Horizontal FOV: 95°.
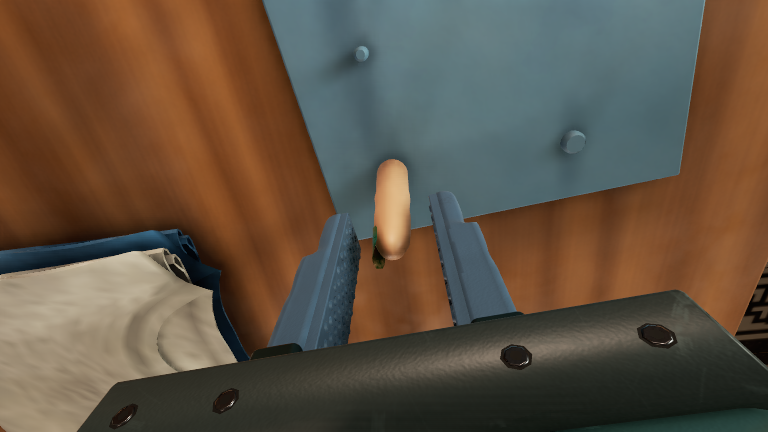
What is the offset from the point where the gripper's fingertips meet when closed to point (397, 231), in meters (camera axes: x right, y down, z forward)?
(0.001, 0.003, -0.022)

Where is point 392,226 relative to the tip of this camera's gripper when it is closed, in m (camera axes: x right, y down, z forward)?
(-0.001, 0.001, -0.020)

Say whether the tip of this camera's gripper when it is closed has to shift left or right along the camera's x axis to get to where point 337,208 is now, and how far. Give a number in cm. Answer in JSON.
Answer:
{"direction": "left", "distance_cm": 3.2}

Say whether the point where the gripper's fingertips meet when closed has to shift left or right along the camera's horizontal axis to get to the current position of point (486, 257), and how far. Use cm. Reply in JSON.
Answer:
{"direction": "right", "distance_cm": 2.5}

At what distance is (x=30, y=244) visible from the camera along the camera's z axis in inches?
9.57

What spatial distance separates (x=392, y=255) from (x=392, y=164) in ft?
0.248

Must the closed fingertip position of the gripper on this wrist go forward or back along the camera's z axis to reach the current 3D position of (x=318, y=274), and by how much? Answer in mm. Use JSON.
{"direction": "back", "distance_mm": 40}

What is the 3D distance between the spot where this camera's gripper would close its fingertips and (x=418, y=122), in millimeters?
67

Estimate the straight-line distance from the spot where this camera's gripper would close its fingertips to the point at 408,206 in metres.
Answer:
0.011

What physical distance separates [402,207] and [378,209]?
10 millimetres

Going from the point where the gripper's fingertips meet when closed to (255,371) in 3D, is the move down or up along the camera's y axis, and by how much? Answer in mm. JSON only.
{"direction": "down", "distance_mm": 26}

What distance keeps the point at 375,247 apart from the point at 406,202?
29mm

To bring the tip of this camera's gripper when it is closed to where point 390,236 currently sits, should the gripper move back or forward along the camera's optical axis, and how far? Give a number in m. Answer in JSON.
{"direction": "back", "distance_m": 0.024}

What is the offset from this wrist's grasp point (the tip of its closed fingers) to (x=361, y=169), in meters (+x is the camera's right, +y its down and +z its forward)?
(-0.017, -0.030, 0.050)

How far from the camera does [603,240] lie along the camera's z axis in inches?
9.19

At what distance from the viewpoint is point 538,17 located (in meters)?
0.166

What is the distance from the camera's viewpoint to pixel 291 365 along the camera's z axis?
0.065m

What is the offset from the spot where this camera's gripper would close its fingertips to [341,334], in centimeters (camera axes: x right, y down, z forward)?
(-1.7, 3.3, -4.6)

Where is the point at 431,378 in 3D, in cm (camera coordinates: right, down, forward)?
(0.8, 2.6, 5.6)

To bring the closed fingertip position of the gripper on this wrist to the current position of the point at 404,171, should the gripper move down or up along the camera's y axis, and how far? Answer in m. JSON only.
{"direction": "up", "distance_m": 0.027}
